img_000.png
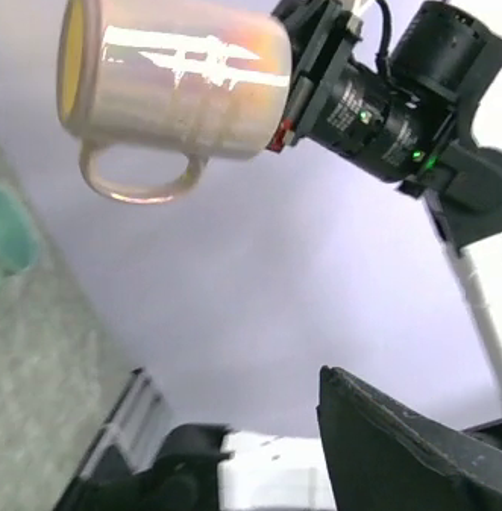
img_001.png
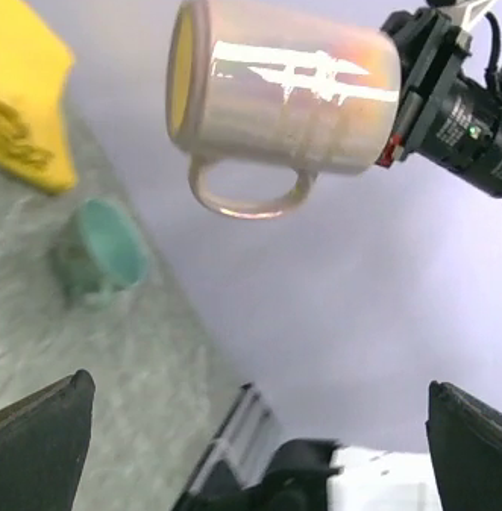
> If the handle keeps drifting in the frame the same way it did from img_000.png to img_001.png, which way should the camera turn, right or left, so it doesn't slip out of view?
Right
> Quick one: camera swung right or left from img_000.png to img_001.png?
Left
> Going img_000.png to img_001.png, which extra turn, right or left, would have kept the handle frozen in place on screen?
Right
